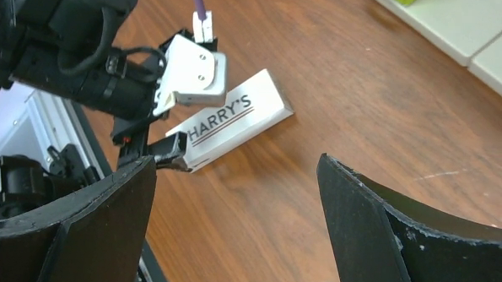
### How far away along the pointing direction is the box located at column 241, row 112 from the gripper fingertips? Measure in inches. Digits only.
7.3

